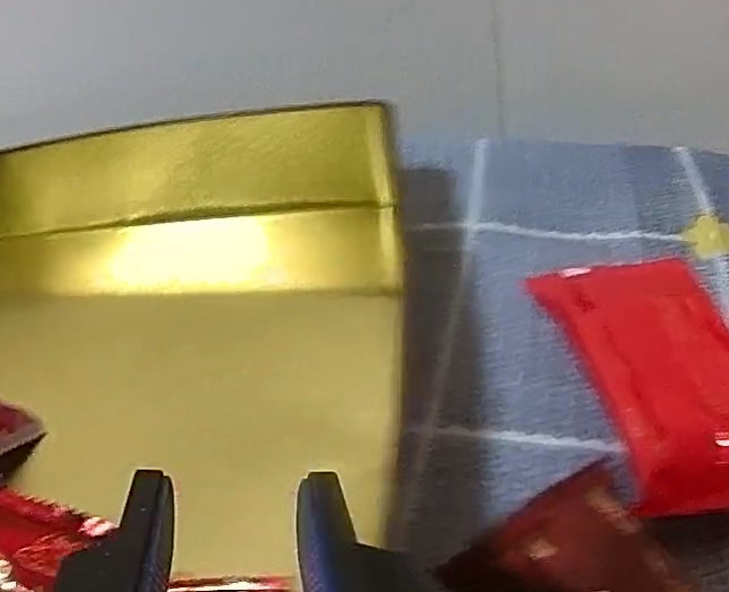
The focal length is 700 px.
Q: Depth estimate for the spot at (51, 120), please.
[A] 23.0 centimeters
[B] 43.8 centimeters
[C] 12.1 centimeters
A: [B]
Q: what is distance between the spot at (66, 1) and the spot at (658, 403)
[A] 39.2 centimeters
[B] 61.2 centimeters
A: [A]
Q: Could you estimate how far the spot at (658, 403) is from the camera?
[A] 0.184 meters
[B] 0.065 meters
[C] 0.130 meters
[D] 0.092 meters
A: [A]
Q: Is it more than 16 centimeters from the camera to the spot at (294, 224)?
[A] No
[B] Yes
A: [B]
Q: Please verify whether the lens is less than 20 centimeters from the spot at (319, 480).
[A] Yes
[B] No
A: [A]
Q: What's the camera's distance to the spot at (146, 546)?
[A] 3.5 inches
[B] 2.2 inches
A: [A]
